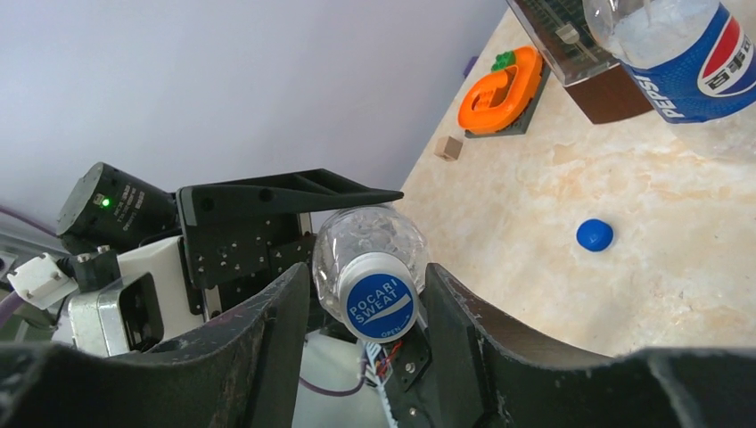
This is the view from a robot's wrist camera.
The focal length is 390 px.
Query: Find: distance between gripper tips and the dark blue cap seen at (594, 234). Use m.
Result: roughly 0.293 metres
